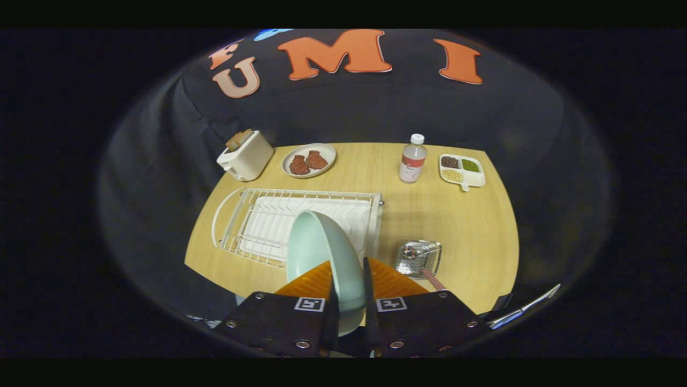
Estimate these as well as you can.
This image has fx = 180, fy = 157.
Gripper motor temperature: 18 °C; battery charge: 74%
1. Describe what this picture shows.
A gripper holds a pale green bowl over a wooden table set with kitchen items, with large orange letters on a dark backdrop behind it.
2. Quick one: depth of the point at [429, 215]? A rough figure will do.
0.44 meters
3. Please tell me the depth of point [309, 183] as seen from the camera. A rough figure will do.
0.55 meters
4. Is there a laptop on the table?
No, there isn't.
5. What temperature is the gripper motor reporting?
18 °C
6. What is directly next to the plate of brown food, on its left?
A white toaster.
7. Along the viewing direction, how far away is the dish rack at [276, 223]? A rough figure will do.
0.48 meters
